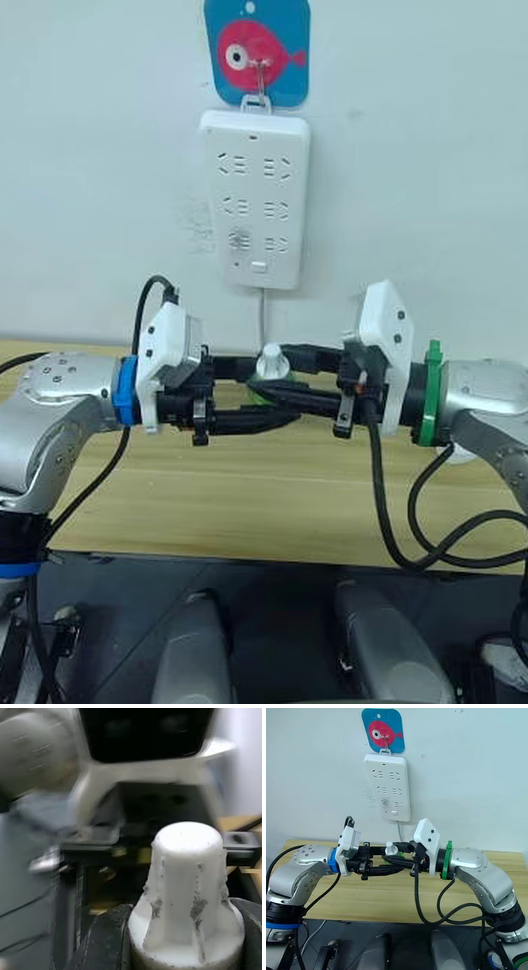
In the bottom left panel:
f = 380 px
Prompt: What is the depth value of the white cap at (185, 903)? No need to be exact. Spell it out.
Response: seventy-four millimetres

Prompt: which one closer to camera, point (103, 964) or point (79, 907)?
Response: point (103, 964)

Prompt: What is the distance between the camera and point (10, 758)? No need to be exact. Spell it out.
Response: two hundred twenty-five millimetres

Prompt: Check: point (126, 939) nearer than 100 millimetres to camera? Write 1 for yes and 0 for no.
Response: 1

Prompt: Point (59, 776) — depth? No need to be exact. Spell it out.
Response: two hundred thirty-three millimetres

